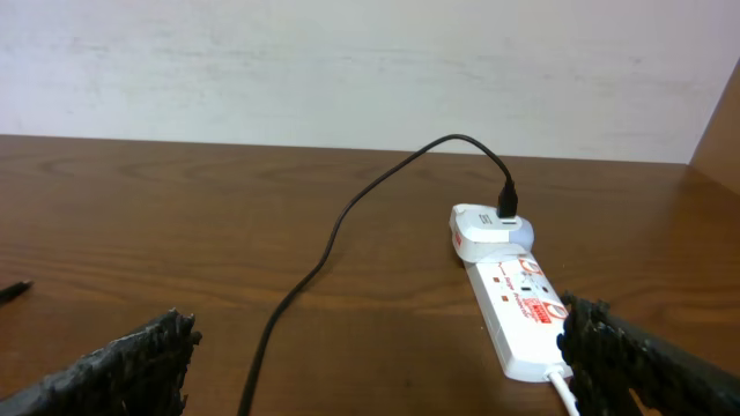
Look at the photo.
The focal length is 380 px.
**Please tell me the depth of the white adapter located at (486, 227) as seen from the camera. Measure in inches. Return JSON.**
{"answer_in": 12.9}

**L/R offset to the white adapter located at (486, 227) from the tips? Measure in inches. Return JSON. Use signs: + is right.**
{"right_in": 4.1}

